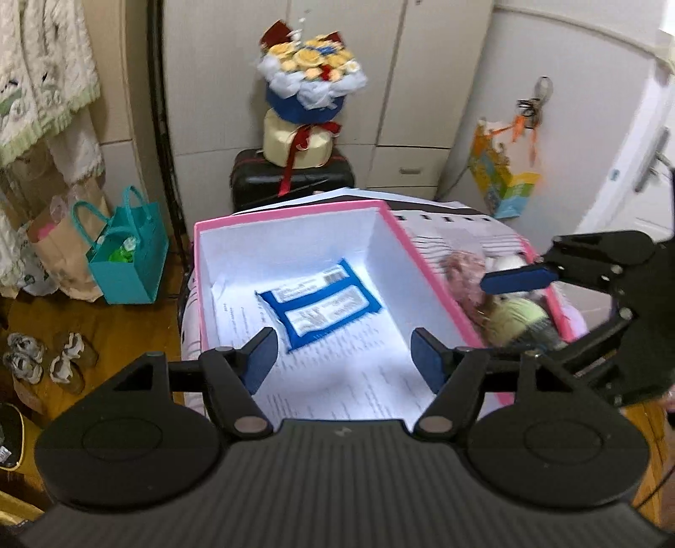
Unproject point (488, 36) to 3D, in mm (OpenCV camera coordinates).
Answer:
(555, -842, 861)

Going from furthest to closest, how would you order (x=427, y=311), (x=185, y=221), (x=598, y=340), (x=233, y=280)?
(x=185, y=221) → (x=233, y=280) → (x=427, y=311) → (x=598, y=340)

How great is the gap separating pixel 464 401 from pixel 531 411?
0.02m

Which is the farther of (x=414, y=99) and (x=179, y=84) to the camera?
(x=414, y=99)

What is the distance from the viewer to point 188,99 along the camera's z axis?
756 mm

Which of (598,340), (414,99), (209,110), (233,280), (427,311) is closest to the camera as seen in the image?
(598,340)

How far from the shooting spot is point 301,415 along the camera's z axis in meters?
0.27

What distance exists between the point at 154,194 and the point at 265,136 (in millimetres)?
620

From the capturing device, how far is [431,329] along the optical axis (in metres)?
0.29

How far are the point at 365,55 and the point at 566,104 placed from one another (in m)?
0.62

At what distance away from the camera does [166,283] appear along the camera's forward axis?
1116 millimetres

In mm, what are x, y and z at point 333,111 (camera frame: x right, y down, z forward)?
(-19, -365, 714)

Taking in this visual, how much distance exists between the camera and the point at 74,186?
2.396 feet

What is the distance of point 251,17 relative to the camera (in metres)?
0.65

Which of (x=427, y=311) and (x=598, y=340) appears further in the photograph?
(x=427, y=311)

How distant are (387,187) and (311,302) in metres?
0.99

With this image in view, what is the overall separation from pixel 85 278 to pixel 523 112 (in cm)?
143.5

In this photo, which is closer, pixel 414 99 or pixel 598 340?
pixel 598 340

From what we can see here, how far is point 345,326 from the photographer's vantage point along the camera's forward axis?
13.92 inches

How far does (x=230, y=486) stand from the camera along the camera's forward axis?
1.57 inches

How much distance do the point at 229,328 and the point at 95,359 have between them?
0.95m

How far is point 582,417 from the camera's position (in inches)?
1.95

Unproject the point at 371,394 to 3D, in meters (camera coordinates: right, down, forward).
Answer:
(0.031, 0.136, 0.299)
